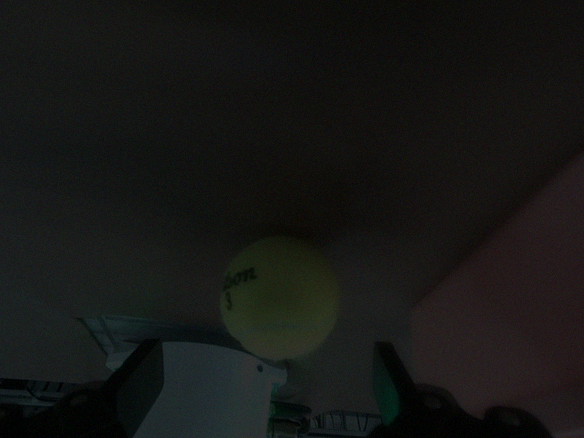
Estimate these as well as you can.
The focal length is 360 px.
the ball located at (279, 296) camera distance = 175 mm
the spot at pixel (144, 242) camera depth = 222 mm
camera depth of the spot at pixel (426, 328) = 246 mm
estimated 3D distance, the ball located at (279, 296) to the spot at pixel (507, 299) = 113 mm
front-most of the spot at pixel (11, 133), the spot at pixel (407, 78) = The spot at pixel (407, 78)
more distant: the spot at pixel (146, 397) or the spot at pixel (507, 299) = The spot at pixel (507, 299)
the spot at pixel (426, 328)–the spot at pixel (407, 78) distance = 179 mm
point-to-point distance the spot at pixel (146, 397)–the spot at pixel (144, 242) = 108 mm
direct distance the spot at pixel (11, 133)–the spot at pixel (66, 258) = 107 mm
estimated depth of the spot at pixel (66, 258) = 240 mm
